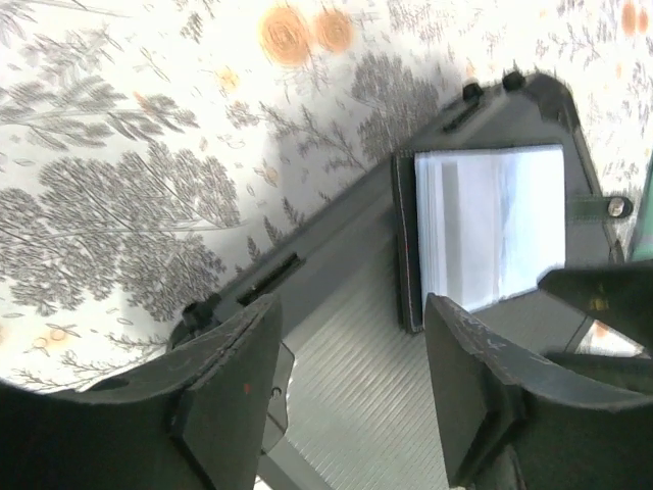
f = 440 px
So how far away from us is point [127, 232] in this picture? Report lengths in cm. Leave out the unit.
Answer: 26.4
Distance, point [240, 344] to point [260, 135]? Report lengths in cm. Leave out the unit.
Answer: 22.1
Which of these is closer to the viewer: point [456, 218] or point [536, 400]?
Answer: point [536, 400]
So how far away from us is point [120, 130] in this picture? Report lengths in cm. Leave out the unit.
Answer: 25.7
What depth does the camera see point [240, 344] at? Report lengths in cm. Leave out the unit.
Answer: 10.2
